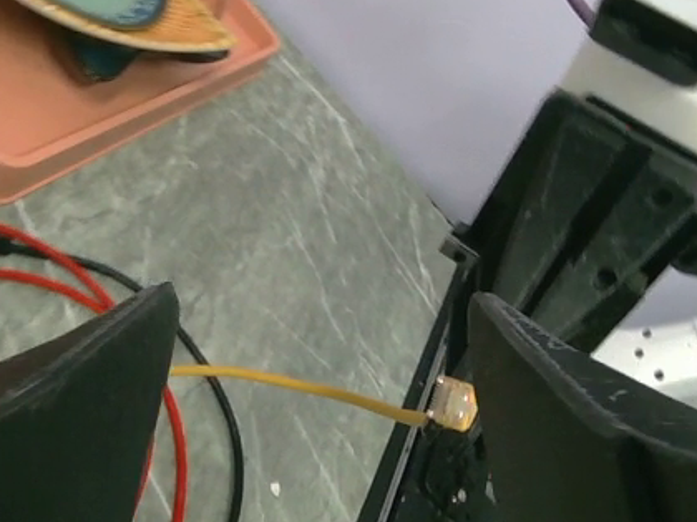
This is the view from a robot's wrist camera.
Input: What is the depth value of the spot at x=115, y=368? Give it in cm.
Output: 11.3cm
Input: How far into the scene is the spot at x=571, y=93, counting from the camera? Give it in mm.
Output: 230mm
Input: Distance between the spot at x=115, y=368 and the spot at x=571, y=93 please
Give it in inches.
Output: 7.3in
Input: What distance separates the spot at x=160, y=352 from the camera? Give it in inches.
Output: 5.5in
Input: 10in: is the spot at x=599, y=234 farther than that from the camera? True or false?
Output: False
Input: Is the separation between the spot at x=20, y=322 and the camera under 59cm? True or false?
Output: True
